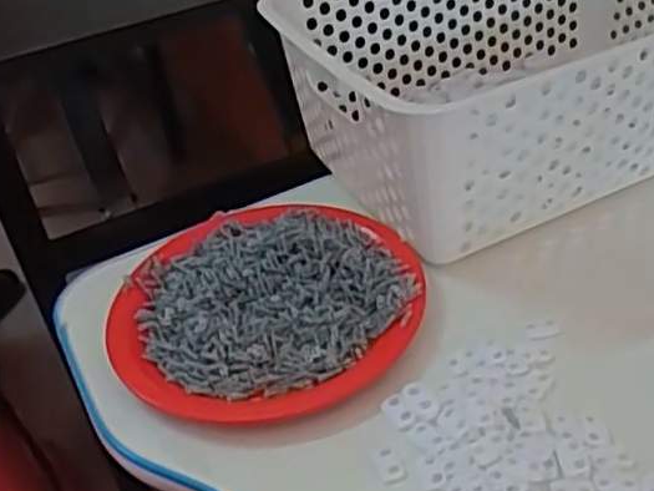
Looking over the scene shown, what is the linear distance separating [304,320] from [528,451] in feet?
0.45

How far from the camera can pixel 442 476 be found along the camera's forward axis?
35.3cm

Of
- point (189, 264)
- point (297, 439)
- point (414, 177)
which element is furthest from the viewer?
point (189, 264)

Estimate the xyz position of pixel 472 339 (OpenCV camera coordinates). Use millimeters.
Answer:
(75, 48, 414)

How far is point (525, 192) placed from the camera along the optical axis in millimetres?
450

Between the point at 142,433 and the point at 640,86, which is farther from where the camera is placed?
the point at 640,86

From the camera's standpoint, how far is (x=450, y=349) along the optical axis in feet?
1.35

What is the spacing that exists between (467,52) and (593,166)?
0.618 feet

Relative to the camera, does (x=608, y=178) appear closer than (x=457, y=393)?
No

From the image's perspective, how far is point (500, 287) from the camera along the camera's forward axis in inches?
17.58

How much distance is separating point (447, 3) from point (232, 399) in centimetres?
34.0

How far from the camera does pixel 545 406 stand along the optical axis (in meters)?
0.38

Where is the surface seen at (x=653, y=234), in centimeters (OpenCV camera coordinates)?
(18.9, -0.6, 45.8)

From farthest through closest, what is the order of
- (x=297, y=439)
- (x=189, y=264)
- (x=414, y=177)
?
(x=189, y=264)
(x=414, y=177)
(x=297, y=439)

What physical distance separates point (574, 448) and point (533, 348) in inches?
2.55

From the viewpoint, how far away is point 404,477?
1.177 ft

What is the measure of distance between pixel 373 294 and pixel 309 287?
0.04 m

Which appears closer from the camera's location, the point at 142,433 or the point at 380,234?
the point at 142,433

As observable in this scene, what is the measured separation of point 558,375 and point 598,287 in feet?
0.22

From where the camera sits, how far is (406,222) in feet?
1.51

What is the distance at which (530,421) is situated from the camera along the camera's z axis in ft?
1.22

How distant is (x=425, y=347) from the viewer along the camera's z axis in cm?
41.3

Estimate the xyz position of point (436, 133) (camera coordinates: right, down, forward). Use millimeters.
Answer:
(55, -56, 405)
